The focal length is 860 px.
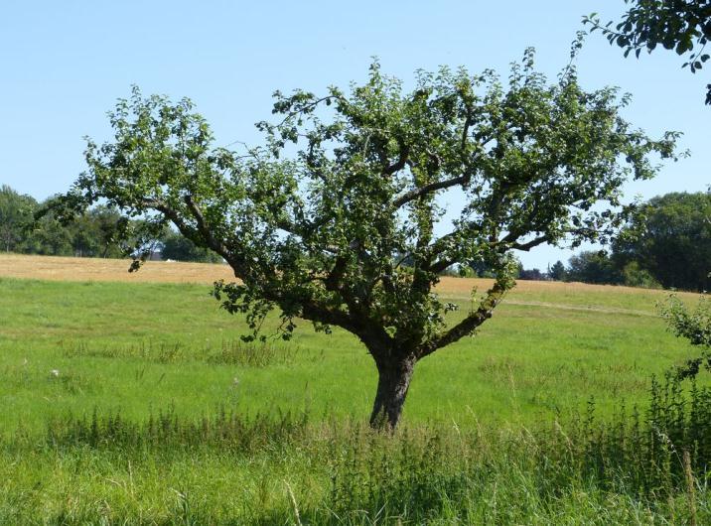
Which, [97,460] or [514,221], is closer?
[97,460]

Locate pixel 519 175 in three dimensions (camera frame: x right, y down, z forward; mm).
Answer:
(2793, -1493, 14609)

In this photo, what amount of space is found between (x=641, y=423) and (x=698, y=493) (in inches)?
382

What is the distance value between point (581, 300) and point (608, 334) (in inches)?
820

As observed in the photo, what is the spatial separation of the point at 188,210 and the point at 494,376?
587 inches

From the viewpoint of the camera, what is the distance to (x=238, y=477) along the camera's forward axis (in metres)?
11.0

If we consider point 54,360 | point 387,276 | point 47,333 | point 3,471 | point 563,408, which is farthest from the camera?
point 47,333

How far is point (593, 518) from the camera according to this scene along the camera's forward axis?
760 cm

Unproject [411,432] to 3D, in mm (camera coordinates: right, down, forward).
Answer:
(865, 2609, 13250)

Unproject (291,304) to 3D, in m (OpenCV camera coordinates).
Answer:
(-1.02, 0.65, 13.65)

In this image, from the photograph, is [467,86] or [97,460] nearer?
[97,460]

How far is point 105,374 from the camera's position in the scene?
948 inches

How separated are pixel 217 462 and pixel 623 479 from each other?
5.84m

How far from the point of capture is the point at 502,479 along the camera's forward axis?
8.59 metres

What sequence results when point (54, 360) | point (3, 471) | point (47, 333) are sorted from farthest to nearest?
point (47, 333), point (54, 360), point (3, 471)

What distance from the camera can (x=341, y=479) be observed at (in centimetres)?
1002

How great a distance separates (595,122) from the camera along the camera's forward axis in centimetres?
1552

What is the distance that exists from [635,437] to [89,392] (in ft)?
50.4

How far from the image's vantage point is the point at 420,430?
498 inches

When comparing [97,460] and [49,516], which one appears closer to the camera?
[49,516]

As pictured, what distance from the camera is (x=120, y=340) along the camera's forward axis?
34.4m

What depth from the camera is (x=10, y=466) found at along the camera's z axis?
11.8 metres

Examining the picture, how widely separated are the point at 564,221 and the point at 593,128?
172 centimetres
